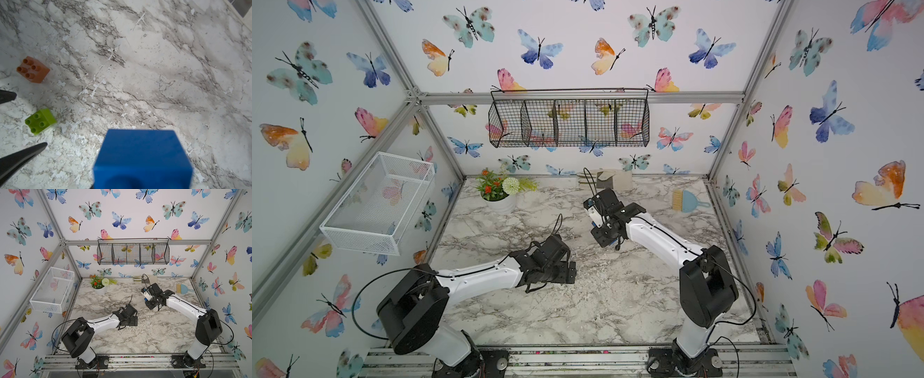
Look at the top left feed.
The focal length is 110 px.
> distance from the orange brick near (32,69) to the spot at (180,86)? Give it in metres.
0.279 meters
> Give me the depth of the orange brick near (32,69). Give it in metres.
0.199 meters
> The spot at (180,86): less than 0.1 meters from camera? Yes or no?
no
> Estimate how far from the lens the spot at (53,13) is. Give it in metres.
0.221 meters
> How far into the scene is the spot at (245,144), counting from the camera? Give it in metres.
0.213 meters
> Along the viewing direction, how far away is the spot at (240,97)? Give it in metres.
0.213 meters
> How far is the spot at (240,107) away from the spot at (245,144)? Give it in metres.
0.080 meters
